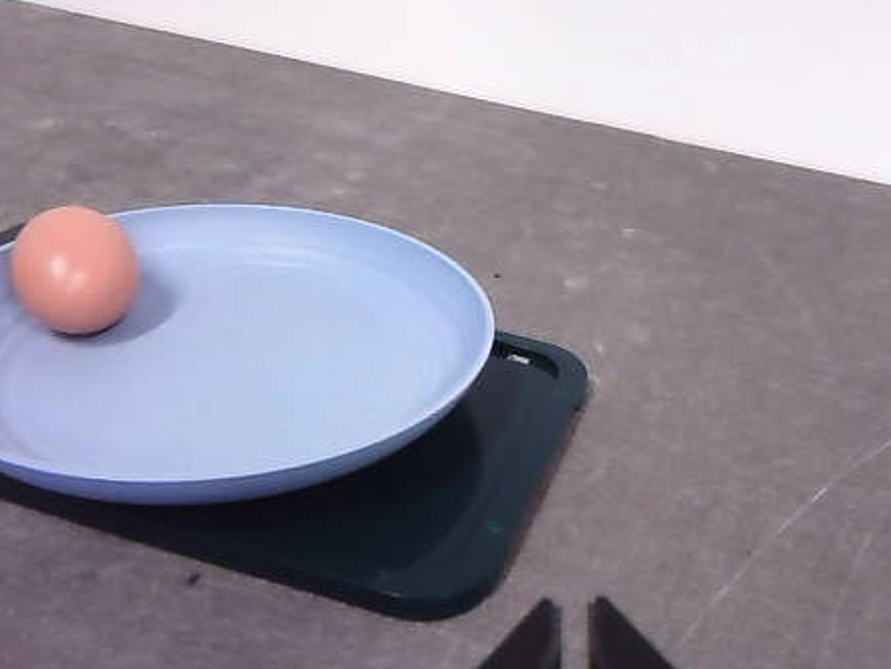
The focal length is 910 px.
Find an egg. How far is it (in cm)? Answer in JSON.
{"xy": [73, 266], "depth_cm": 33.5}
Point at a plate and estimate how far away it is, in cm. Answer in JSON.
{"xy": [290, 345], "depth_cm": 37.0}
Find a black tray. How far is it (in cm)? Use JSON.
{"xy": [412, 538], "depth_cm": 29.2}
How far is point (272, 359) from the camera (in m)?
0.361
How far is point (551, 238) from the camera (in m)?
0.522
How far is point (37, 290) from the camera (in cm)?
33.3
